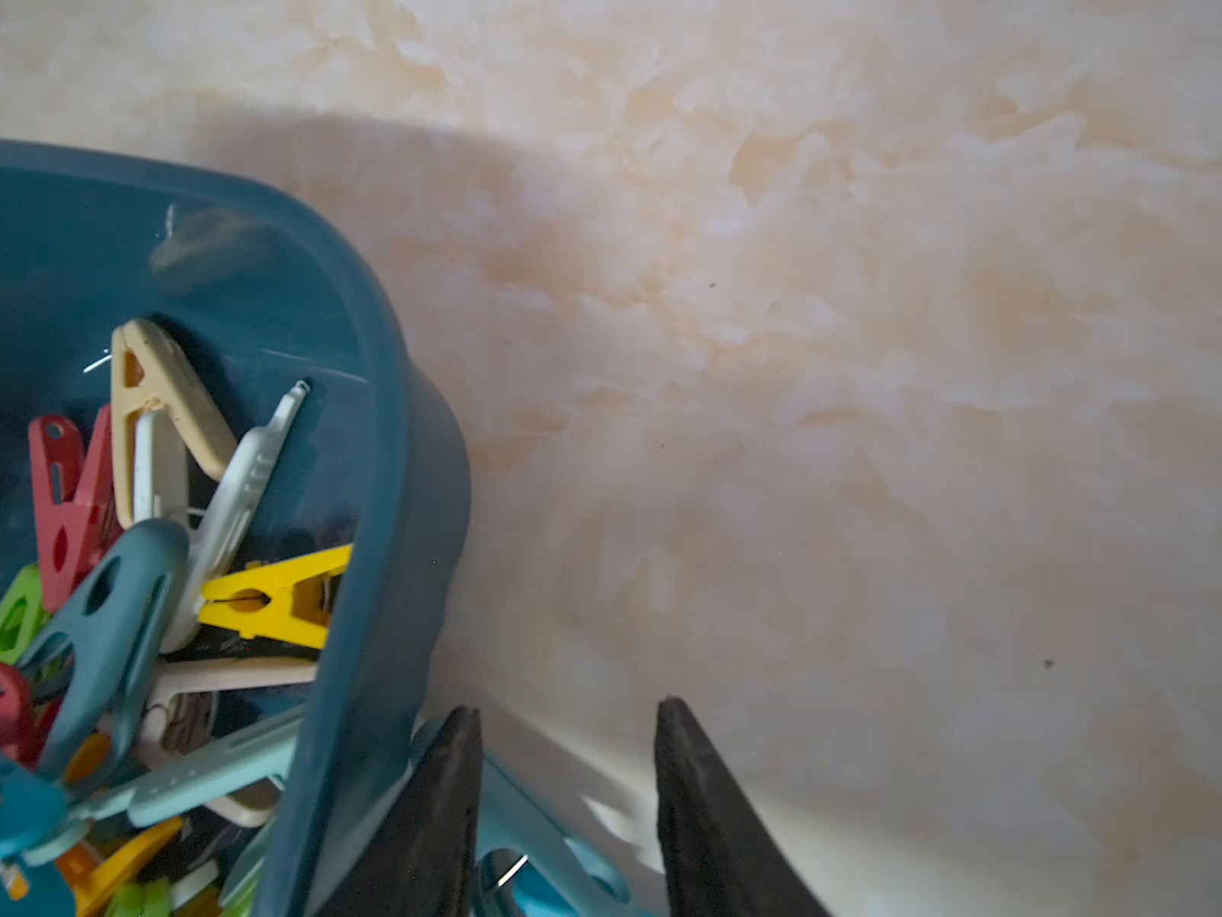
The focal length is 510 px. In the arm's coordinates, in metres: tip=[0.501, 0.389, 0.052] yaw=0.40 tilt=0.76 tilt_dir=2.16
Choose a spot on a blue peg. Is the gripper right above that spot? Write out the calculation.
Blue peg: at (552, 857)
Where the gripper would land: (599, 708)
Gap right in the picture ≈ -0.009 m
Gap up in the picture ≈ -0.027 m
Picture right, in the arm's axes = (cos(yaw), sin(yaw)) = (cos(0.40), sin(0.40)) = (0.921, 0.389)
Picture up, in the arm's axes = (-sin(yaw), cos(yaw)) = (-0.389, 0.921)
Move = gap right × picture right + gap up × picture up = -0.009 × (0.921, 0.389) + (-0.027) × (-0.389, 0.921) = (0.002, -0.028) m
New position = tip + move = (0.501, 0.389) + (0.002, -0.028) = (0.503, 0.361) m
Length of the move = √(0.002² + (-0.028)²) = 0.028 m
Lined up (within 0.02 m)? 0.028 ≥ 0.02, so no
